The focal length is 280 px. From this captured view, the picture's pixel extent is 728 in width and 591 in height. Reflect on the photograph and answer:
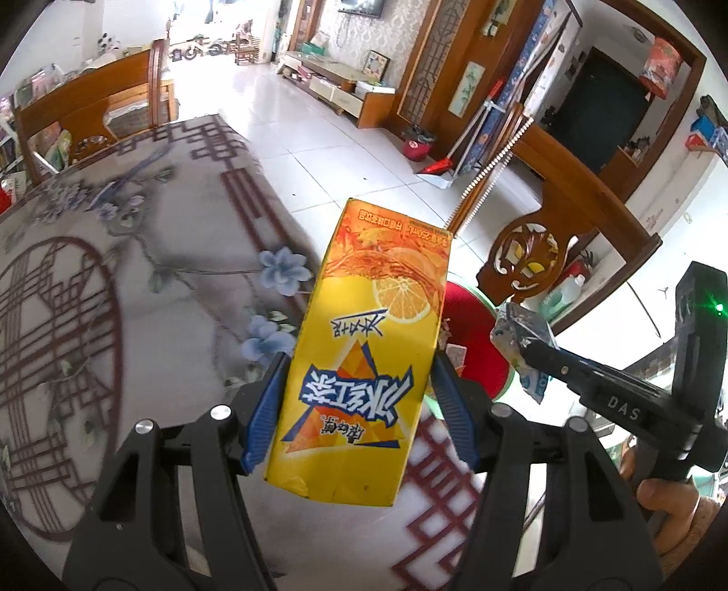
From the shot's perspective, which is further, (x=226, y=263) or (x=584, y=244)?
(x=584, y=244)

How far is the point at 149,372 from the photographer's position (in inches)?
7.73

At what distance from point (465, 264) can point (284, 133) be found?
5.435 feet

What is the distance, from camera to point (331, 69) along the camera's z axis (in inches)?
87.08

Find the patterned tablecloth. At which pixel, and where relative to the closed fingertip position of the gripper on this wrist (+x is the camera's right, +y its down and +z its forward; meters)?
(137, 282), offset (-0.251, -0.039, 0.108)

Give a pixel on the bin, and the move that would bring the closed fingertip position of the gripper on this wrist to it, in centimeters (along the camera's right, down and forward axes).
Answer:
(473,327), offset (20.9, 4.4, 36.0)

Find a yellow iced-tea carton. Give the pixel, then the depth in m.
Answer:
[364, 346], 0.108 m

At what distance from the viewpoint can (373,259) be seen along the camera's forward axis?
120mm

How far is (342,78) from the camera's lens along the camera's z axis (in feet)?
6.922

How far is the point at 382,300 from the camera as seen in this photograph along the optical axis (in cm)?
11.5

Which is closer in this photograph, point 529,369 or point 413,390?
point 413,390

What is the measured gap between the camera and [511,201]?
2.179 m

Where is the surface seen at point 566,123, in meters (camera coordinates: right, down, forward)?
(2.446, -1.939, 2.259)

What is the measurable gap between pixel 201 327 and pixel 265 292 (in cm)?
7.6

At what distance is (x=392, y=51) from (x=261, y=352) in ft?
9.290

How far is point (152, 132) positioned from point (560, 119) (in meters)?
3.799

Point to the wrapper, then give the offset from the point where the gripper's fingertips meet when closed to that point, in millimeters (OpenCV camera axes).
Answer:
[523,337], offset (119, 3, 48)

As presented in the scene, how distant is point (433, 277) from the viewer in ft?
0.400

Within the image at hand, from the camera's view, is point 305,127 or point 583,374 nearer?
point 583,374

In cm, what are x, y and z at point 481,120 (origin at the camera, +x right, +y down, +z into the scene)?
(81.6, -112.9, 154.6)

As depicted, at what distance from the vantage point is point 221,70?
2.858m
